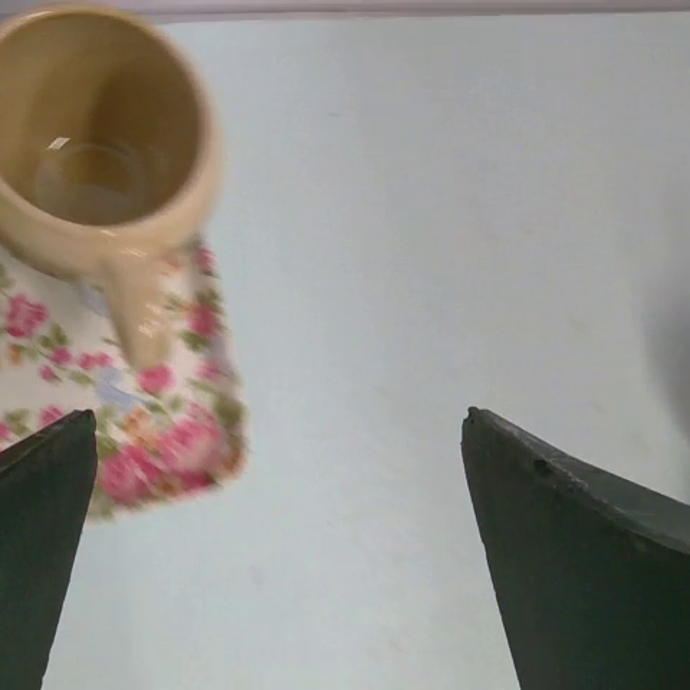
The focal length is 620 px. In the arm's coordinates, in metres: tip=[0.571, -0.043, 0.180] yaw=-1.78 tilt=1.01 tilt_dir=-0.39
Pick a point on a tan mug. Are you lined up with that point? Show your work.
Tan mug: pixel (89, 147)
Spot straight below the gripper: (196, 420)
Gap right in the image ≈ -0.054 m
Gap up in the image ≈ 0.130 m
Image right, in the arm's axes = (cos(yaw), sin(yaw)) = (cos(-1.78), sin(-1.78)) = (-0.208, -0.978)
Image up, in the arm's axes = (-sin(yaw), cos(yaw)) = (0.978, -0.208)
Move = gap right × image right + gap up × image up = -0.054 × (-0.208, -0.978) + 0.130 × (0.978, -0.208) = (0.138, 0.026) m
New position = tip + move = (0.571, -0.043) + (0.138, 0.026) = (0.709, -0.017) m
Length of the move = √(0.138² + 0.026²) = 0.140 m
Lined up (within 0.02 m)? 0.140 ≥ 0.02, so no
